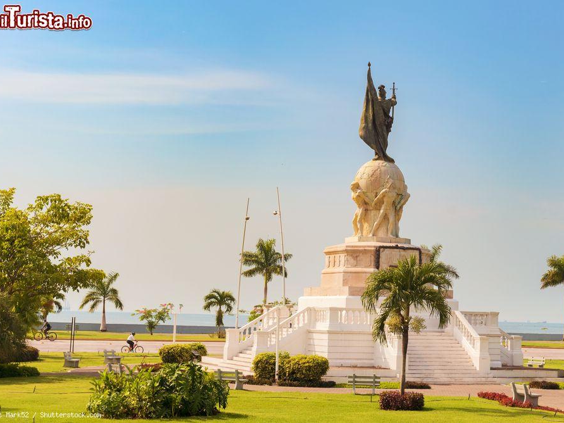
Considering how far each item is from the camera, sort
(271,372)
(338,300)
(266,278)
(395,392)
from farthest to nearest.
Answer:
(266,278)
(338,300)
(271,372)
(395,392)

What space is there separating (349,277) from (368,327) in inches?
200

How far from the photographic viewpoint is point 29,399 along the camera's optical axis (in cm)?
2384

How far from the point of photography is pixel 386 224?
42.1 m

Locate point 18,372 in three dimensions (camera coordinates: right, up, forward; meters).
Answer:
(-10.50, -6.41, 32.02)

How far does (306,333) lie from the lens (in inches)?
1419

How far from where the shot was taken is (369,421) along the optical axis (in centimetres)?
2157

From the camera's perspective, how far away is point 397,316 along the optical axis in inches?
1015

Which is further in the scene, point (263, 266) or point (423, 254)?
point (263, 266)

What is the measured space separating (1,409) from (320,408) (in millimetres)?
8924

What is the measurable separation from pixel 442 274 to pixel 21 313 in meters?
19.4

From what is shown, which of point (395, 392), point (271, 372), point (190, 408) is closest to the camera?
point (190, 408)

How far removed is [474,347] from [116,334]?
160 ft

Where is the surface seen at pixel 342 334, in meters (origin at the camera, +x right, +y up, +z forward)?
(2.63, -5.31, 34.95)

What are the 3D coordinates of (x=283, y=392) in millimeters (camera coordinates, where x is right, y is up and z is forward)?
(44, -6285, 28032)

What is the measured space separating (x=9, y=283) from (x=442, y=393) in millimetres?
19133

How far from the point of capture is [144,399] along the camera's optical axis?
2014 cm

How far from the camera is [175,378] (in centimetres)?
2055

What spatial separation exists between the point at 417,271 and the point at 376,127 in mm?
20403

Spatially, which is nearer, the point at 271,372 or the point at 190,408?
the point at 190,408

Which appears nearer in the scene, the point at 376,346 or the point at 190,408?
the point at 190,408

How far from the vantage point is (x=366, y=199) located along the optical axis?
42.5 meters

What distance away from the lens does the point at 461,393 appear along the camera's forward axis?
2897cm
